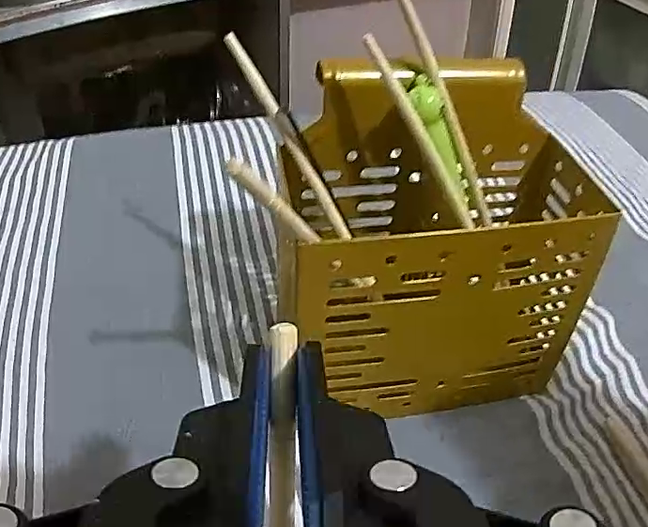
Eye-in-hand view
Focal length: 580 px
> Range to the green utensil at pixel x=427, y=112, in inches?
About 9.9 in
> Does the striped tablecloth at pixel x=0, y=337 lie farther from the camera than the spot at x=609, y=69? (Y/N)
N
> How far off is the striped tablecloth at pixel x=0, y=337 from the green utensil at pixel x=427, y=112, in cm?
About 28.1 cm
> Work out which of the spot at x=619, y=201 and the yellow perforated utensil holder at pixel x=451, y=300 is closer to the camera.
The yellow perforated utensil holder at pixel x=451, y=300
